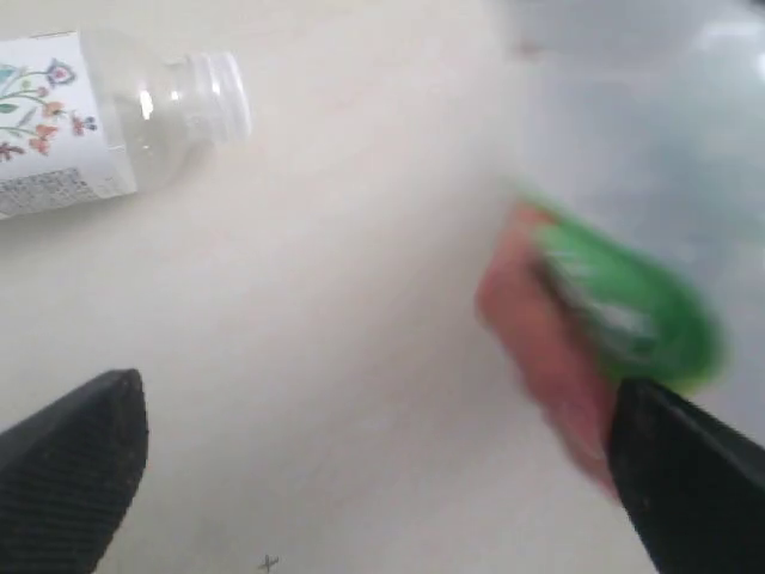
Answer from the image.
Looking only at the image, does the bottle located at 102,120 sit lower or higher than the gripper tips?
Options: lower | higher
higher
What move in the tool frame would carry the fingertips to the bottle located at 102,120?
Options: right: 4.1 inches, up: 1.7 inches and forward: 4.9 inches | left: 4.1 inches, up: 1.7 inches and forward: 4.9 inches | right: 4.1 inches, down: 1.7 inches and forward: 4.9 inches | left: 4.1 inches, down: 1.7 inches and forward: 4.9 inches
left: 4.1 inches, up: 1.7 inches and forward: 4.9 inches
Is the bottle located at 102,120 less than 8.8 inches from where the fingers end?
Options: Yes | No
Yes
